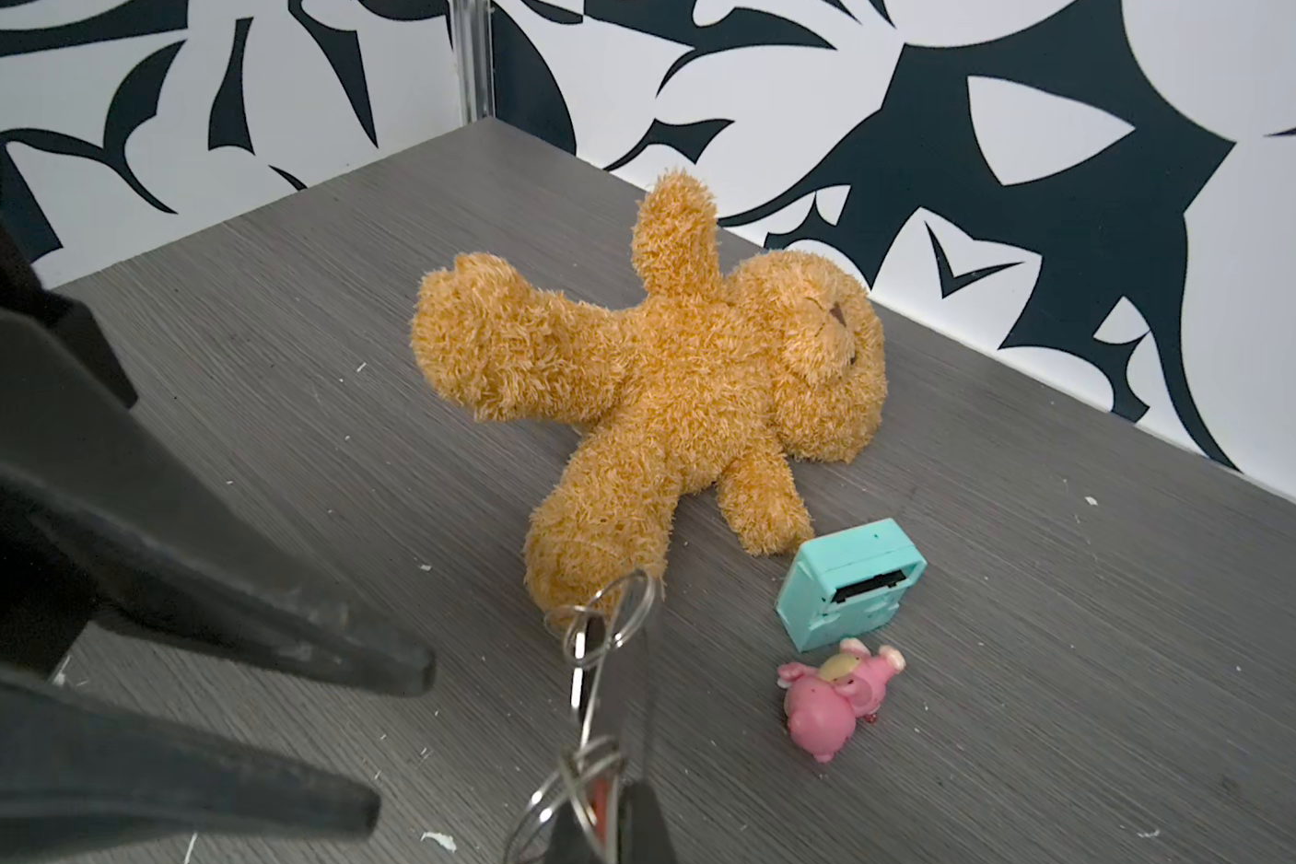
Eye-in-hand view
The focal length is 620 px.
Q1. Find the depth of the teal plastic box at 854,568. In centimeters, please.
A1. Roughly 31.1 centimeters.

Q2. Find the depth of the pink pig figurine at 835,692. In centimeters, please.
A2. Roughly 29.7 centimeters.

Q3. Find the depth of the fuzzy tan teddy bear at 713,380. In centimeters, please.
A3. Roughly 36.6 centimeters.

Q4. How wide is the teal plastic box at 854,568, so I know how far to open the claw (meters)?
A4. Roughly 0.079 meters.

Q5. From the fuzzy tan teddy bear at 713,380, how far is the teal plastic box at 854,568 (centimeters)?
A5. Roughly 12.6 centimeters.

